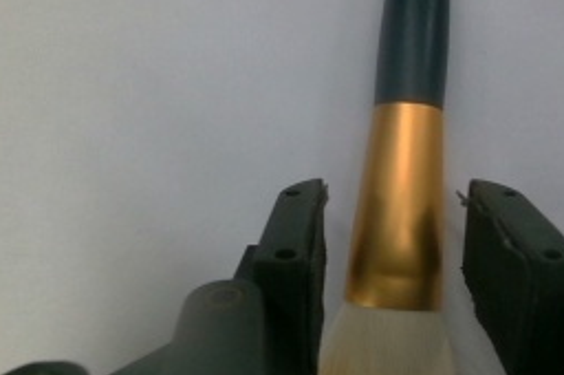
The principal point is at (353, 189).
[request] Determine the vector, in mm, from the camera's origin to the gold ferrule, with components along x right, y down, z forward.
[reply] [9, 15, 107]
